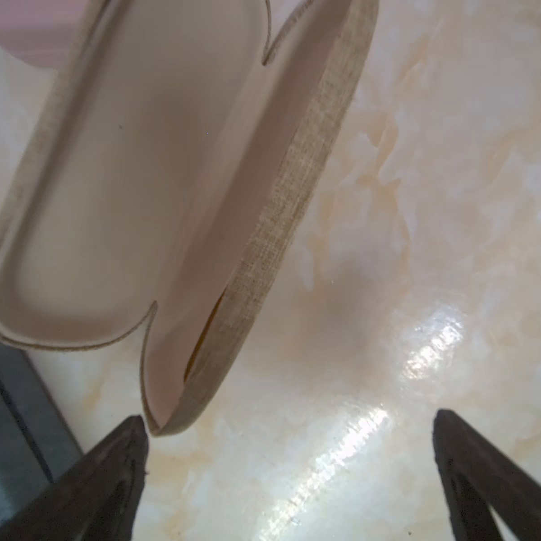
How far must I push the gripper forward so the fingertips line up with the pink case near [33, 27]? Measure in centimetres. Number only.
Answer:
9.3
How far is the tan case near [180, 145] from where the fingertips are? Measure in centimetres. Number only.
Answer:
12.4
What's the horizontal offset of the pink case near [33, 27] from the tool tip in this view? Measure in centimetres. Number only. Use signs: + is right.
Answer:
-10.8
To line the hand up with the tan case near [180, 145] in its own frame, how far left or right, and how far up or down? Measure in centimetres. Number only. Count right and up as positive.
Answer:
(-5.0, 7.2)
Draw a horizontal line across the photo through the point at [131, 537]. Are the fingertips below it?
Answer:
no
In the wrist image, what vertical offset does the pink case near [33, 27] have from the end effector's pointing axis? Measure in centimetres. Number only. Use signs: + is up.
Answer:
11.6
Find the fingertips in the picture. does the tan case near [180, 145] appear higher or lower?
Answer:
higher
